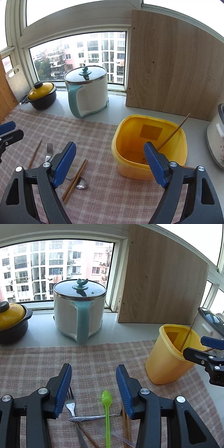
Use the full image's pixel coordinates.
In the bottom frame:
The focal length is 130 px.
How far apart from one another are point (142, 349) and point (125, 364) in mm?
99

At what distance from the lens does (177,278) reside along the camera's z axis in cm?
48.7

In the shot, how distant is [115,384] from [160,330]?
0.175 meters

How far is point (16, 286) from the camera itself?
15.79 inches

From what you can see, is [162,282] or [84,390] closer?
[84,390]

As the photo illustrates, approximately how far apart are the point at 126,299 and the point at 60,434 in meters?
0.478

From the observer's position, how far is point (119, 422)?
233mm

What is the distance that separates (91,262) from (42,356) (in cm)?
41.2

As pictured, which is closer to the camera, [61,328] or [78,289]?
[78,289]

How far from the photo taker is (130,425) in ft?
0.757

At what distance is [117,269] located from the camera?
465mm

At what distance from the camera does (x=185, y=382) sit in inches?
13.83

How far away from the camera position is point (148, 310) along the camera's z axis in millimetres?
534

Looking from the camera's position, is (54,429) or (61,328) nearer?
(54,429)

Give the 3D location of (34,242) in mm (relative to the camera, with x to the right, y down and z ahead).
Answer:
(-280, -363, 312)

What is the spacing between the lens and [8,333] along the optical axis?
10.86 inches

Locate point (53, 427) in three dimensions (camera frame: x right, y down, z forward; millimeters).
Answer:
(-113, 193, 189)
